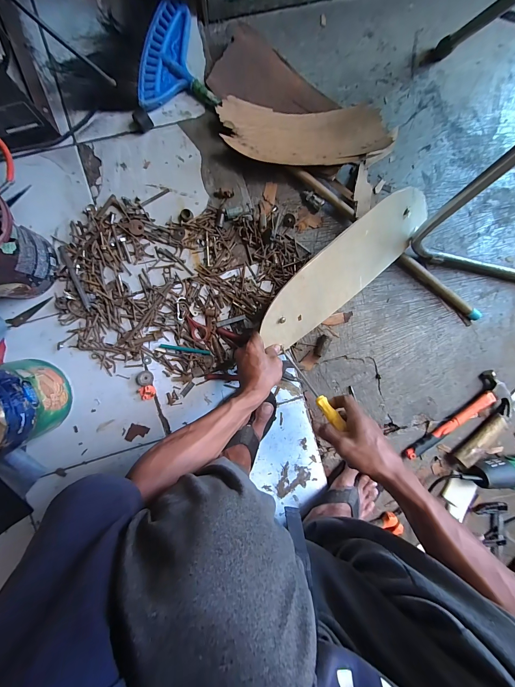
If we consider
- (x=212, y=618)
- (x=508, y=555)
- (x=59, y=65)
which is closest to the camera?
(x=212, y=618)

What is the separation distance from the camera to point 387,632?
25.4 centimetres

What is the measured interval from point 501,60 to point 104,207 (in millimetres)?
887

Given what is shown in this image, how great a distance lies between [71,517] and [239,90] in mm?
710

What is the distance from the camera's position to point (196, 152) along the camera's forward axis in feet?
1.748

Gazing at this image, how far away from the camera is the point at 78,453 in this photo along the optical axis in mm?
534

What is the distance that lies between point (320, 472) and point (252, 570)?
0.485m

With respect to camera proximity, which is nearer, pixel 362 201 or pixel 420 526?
pixel 420 526

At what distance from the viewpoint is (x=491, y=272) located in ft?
1.932

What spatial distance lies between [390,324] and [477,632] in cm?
48.1

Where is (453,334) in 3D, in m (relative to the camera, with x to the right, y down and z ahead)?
(0.438, -0.020, 0.603)

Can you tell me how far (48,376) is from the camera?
1.585 ft

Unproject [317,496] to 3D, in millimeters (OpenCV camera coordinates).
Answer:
(129, 330, 585)

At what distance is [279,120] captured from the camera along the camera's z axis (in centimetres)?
53.9

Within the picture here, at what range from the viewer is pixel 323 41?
546 mm

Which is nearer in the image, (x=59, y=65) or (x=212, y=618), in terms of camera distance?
(x=212, y=618)

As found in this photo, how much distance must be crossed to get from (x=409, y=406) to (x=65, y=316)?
742mm

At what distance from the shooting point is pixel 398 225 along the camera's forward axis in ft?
1.639

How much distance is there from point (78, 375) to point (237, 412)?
13.60 inches

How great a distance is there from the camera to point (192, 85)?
50.8 cm

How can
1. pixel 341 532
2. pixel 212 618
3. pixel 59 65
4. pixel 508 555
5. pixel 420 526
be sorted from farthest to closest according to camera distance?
pixel 508 555 → pixel 59 65 → pixel 341 532 → pixel 420 526 → pixel 212 618

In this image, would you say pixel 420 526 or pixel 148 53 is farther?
pixel 148 53

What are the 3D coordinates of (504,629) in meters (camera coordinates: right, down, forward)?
(0.200, 0.231, 0.220)
